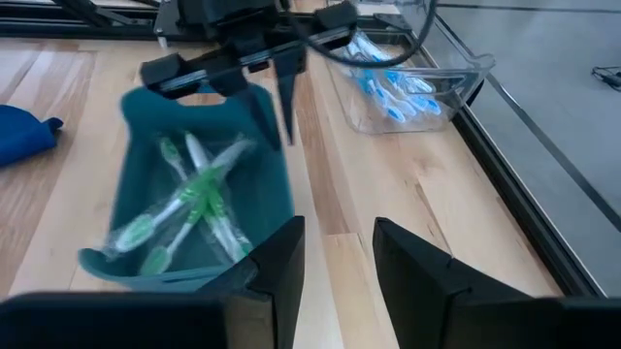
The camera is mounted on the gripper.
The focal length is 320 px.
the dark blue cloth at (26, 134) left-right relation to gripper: left
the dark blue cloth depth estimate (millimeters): 320
